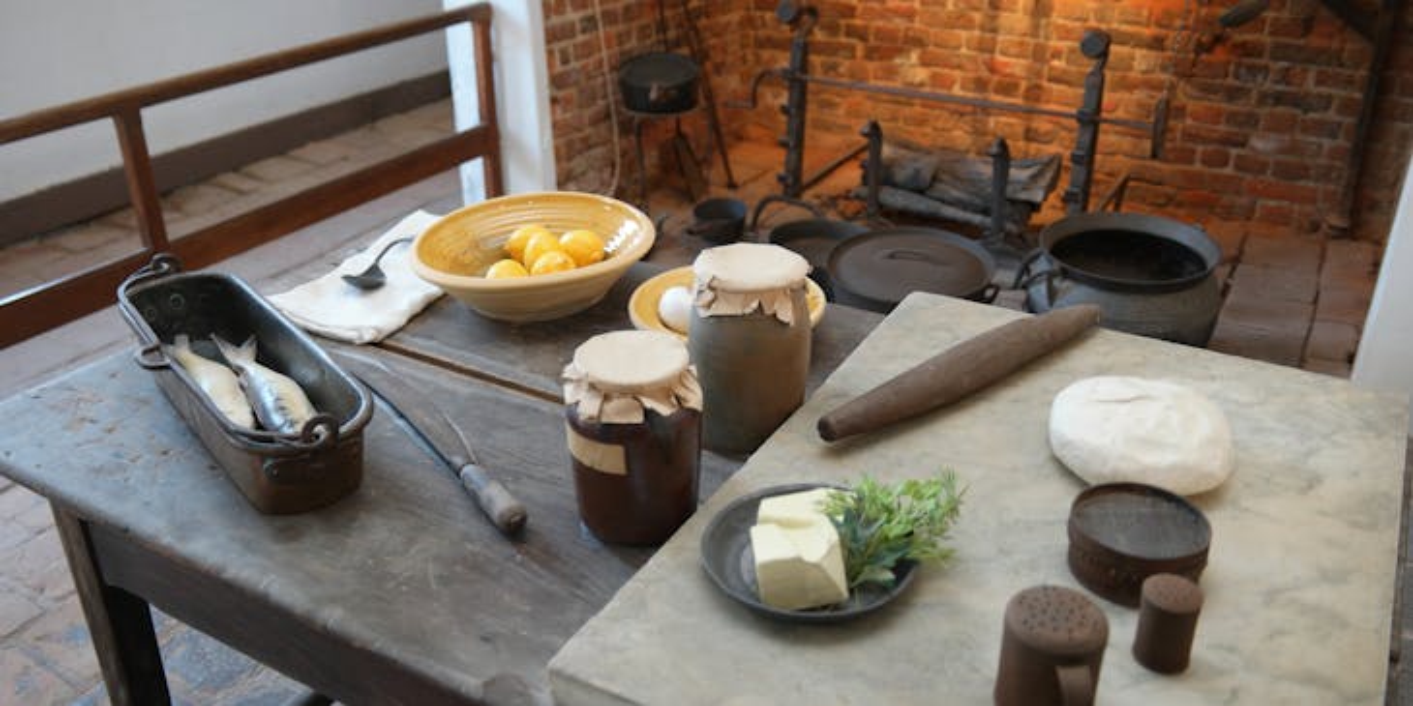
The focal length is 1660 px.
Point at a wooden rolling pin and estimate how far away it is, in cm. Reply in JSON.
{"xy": [959, 372], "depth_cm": 199.6}
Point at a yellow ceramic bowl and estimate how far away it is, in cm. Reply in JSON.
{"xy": [539, 293], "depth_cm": 228.7}
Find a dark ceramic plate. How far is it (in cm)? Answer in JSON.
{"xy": [742, 565], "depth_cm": 171.0}
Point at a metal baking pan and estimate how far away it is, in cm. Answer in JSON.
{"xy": [277, 349], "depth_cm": 214.4}
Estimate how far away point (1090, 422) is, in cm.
184.1
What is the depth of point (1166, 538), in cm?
166.7
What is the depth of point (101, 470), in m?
1.987
